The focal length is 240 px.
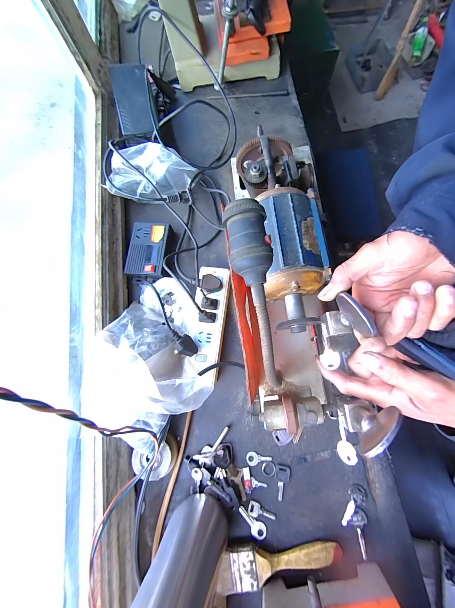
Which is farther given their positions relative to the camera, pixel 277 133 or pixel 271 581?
pixel 277 133

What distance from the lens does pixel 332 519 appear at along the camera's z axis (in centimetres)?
33.9

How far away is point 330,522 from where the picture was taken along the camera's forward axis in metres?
0.34

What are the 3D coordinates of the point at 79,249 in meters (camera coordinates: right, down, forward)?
(-0.214, -0.083, 0.374)

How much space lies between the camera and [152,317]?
41.0cm

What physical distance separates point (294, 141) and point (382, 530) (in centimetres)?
67.5

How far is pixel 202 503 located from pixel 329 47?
1.56 m

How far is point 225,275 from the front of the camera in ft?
1.35

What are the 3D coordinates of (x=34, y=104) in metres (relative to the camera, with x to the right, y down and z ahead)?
(-1.005, -1.063, 1.349)

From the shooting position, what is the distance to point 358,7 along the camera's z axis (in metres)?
1.22

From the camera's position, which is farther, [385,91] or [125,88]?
[385,91]

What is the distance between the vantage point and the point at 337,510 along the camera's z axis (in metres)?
0.34

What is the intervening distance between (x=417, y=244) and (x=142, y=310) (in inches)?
15.04

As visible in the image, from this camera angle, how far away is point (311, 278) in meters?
0.26

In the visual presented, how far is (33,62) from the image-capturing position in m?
1.23

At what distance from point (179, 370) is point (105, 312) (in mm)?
147

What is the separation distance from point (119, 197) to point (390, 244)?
1.464ft

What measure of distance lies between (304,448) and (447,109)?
469 millimetres

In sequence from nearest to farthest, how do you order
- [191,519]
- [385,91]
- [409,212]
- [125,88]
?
[409,212] → [191,519] → [125,88] → [385,91]

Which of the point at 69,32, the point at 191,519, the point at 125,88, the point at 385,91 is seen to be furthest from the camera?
the point at 385,91

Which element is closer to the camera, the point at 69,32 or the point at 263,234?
the point at 263,234

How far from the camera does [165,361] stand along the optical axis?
380 mm

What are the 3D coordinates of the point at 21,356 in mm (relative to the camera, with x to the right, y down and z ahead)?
(-973, 244, 1253)
